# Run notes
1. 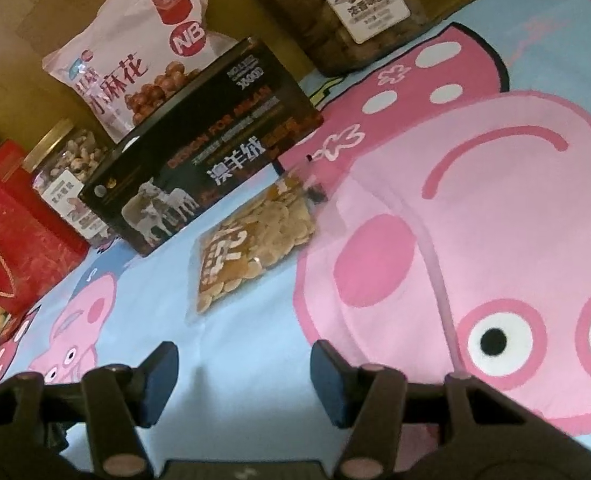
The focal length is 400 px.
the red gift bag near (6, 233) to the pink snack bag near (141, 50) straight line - 29.6 cm
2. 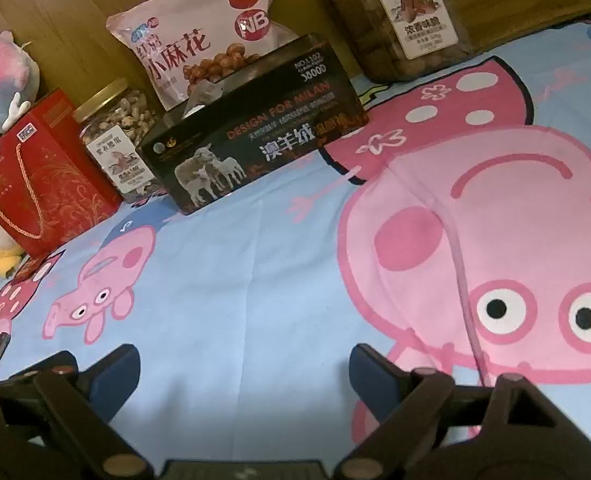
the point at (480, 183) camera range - 21.9 cm
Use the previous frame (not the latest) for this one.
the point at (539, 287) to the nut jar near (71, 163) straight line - 46.0 cm
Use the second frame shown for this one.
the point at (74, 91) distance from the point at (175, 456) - 56.2 cm
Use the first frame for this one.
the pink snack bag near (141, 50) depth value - 38.7 cm
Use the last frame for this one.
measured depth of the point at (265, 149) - 34.9 cm
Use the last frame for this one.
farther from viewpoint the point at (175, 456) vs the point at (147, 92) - The point at (147, 92)
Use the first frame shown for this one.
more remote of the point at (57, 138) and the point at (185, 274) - The point at (57, 138)
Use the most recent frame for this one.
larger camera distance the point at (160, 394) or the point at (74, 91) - The point at (74, 91)
